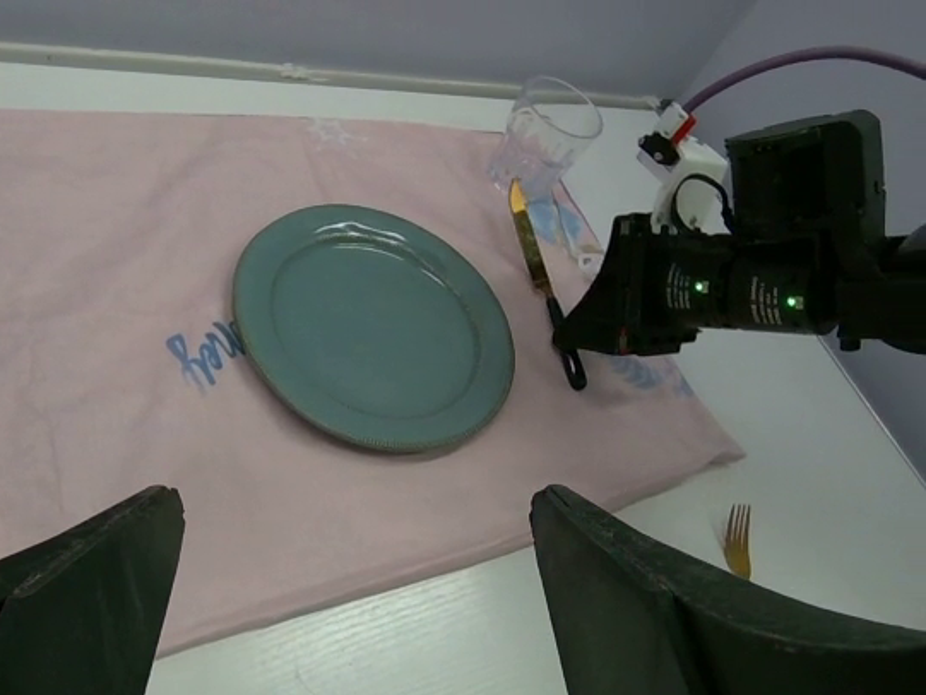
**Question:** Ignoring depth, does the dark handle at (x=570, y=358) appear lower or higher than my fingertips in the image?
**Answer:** Higher

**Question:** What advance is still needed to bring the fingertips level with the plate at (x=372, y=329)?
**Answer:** 28.5 cm

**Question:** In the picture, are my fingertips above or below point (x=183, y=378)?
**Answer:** Below

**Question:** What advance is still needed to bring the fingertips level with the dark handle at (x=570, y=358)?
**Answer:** 31.1 cm

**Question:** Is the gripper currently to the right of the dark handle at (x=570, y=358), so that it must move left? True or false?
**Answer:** False

